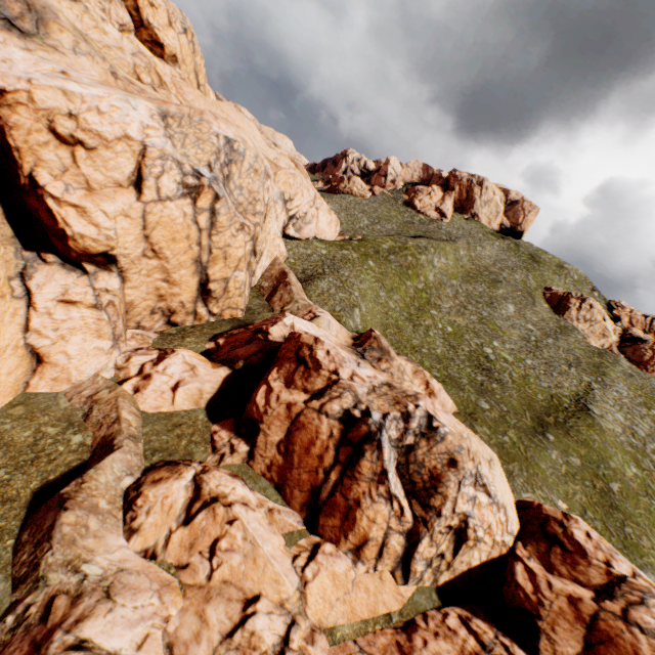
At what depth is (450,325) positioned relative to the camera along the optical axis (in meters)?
47.4

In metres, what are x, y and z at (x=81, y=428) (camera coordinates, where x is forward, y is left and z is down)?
(16.75, 12.59, 5.16)

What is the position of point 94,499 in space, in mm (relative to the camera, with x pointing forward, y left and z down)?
(13398, 9525, 7055)

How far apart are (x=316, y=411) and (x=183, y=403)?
8.48 m

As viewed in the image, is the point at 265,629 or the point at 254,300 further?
the point at 254,300

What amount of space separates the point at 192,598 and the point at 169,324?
19.0 meters

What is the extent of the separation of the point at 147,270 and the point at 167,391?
8.40 meters

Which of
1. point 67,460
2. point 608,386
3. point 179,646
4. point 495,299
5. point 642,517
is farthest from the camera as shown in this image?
point 495,299

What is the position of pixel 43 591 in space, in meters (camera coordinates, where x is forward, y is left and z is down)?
(10.76, 9.33, 8.66)

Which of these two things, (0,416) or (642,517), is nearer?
(0,416)

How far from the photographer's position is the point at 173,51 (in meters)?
37.0

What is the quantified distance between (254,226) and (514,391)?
33.8m

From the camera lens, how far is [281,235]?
43.5m

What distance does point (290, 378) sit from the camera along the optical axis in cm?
2097

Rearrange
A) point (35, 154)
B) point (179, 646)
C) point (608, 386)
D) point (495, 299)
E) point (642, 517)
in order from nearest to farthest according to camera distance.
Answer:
point (179, 646)
point (35, 154)
point (642, 517)
point (608, 386)
point (495, 299)

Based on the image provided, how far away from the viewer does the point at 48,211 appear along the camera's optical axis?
1745cm

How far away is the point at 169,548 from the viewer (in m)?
13.4

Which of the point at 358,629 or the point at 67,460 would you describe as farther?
the point at 67,460

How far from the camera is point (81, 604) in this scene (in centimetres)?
1055

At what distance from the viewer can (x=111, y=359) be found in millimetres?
20219

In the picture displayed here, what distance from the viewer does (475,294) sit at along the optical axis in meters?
57.6

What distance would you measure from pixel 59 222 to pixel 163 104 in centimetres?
1104

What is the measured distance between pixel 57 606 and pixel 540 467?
32.4 meters
